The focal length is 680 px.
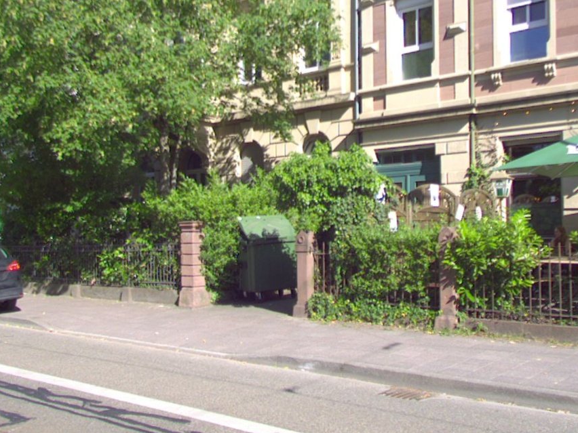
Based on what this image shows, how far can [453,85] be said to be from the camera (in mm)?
16188

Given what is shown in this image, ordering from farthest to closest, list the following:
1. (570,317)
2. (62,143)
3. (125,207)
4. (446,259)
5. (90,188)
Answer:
1. (125,207)
2. (90,188)
3. (62,143)
4. (446,259)
5. (570,317)

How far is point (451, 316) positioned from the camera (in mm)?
9768

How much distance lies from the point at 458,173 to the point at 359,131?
296cm

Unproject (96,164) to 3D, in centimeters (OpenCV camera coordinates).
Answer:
(-448, -118, 1559)

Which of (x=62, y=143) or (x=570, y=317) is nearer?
(x=570, y=317)

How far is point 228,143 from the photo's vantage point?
20.9 metres

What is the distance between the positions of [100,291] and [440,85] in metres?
9.29

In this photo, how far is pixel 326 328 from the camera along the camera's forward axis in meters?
10.7

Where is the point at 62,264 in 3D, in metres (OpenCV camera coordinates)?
(-6.10, 1.25, 17.93)

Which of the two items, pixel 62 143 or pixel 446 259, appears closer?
pixel 446 259

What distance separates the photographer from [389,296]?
1059cm

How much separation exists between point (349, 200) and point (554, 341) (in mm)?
3787

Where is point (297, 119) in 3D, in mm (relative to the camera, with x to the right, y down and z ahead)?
(229, -2662, 19201)

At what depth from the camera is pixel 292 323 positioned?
11357 mm

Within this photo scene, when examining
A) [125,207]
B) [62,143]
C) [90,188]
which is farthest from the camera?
[125,207]

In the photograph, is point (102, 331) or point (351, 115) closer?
point (102, 331)

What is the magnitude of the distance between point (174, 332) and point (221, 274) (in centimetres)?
253

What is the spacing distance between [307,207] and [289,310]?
2.86 m

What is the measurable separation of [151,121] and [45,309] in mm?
4608

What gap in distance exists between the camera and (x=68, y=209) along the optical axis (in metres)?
15.9

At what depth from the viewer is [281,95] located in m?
17.9

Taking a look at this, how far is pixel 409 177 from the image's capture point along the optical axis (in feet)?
56.0
